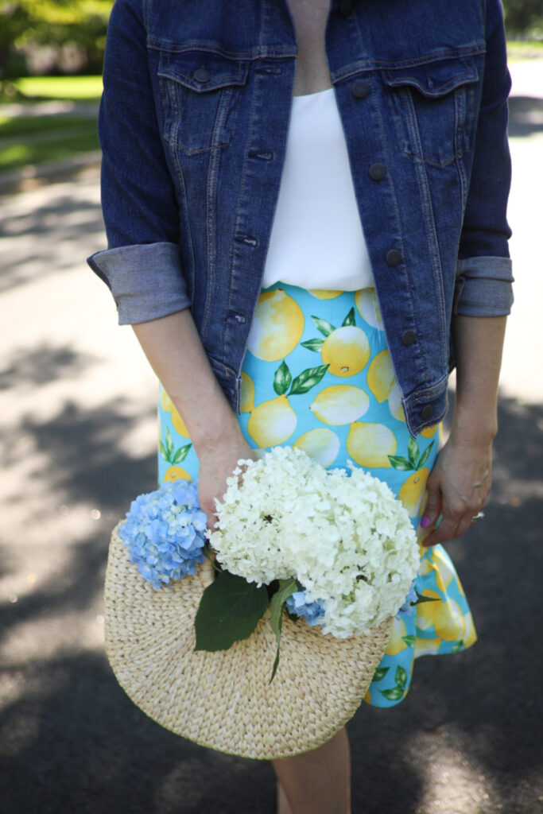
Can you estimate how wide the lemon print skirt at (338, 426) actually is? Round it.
About 0.3 m.
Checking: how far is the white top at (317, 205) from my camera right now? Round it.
It's 1.3 m away.
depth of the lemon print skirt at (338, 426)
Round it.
Estimated at 1.4 m.
